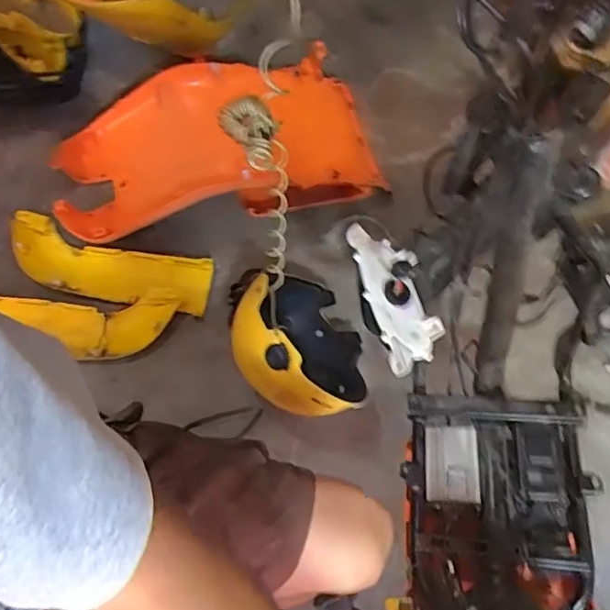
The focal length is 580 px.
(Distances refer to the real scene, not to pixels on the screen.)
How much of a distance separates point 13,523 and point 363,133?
114.9 cm

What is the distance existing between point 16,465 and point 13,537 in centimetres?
3.0

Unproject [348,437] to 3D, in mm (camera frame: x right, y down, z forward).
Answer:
(73, 223, 980)

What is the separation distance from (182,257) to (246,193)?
165 mm

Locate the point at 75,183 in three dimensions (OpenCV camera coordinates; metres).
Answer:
(-0.433, -0.229, 1.086)

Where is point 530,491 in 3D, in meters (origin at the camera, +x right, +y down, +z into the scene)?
(0.285, 0.235, 0.733)

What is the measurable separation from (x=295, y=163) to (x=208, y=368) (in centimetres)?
51.3

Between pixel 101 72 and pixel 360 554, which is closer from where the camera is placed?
pixel 360 554

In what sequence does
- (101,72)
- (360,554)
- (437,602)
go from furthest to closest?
1. (101,72)
2. (437,602)
3. (360,554)

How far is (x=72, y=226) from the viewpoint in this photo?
1.03m

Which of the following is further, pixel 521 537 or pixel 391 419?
pixel 391 419

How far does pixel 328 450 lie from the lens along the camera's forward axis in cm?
97.9

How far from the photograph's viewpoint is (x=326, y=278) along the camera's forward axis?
1.09m

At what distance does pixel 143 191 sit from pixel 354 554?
2.692ft

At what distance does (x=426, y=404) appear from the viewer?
0.80 metres

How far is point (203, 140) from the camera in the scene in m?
1.04

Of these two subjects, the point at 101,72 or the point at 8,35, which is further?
the point at 101,72

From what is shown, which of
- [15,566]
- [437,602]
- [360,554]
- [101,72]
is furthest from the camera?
[101,72]

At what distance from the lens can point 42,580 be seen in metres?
0.25

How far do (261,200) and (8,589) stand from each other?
837 mm

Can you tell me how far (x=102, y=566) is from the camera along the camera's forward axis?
0.27m

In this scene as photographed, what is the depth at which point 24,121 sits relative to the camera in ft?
3.70

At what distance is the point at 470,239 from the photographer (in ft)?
2.12
